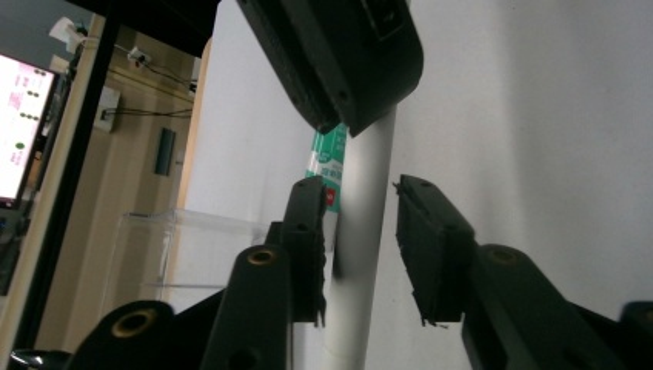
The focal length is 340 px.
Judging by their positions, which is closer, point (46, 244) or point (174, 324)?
point (174, 324)

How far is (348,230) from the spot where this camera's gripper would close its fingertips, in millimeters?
25

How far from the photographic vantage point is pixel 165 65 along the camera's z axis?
1.57 m

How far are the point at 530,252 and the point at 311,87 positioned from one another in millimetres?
108

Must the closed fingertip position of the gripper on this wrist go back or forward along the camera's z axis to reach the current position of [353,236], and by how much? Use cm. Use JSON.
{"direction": "back", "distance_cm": 2.5}

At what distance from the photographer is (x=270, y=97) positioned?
0.32 m

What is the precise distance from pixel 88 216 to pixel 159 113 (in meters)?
0.54

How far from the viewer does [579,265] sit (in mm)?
119

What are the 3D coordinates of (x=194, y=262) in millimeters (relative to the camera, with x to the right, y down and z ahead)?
(-75, 44, 190)

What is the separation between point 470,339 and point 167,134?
1.66 m

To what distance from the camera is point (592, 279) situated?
115mm

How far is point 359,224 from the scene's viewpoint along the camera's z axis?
0.09 meters

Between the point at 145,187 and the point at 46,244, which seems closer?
the point at 46,244

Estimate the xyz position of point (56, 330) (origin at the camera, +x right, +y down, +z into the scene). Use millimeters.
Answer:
(-901, 484, 1103)

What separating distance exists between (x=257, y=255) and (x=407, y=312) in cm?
11.7

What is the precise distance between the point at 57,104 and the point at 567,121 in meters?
1.98

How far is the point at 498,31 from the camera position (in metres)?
0.16

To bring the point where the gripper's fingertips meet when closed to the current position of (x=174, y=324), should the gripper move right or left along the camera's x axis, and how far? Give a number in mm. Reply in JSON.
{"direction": "left", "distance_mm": 38}

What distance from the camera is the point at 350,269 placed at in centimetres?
9.1

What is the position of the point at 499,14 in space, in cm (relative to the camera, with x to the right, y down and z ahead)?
(8.5, -8.4, 16.3)

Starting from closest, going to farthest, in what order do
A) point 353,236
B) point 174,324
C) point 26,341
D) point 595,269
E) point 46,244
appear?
point 174,324 → point 353,236 → point 595,269 → point 26,341 → point 46,244

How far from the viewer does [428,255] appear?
0.08m

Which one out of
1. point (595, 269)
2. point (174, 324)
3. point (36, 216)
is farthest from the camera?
point (36, 216)

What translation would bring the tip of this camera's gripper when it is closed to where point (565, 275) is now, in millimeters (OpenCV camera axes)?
(78, 25, 8)

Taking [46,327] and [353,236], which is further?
[46,327]

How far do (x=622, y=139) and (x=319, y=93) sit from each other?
110mm

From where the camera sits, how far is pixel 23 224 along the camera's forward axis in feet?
4.55
